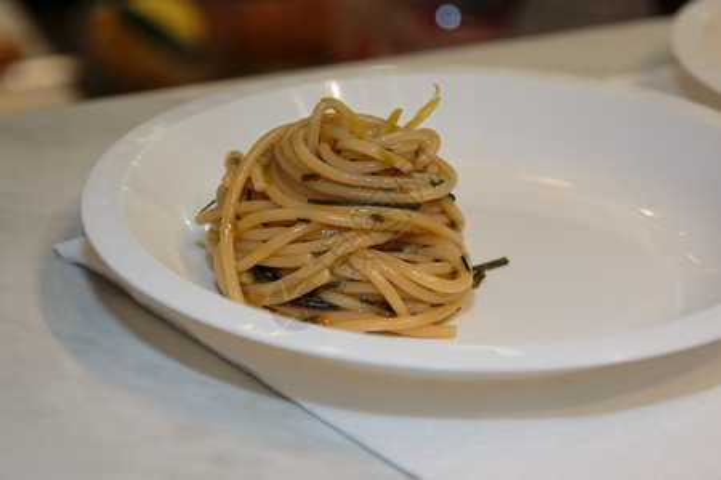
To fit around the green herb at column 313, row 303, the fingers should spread 4mm.
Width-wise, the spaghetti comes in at 85mm.
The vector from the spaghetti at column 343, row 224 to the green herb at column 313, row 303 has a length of 28mm.
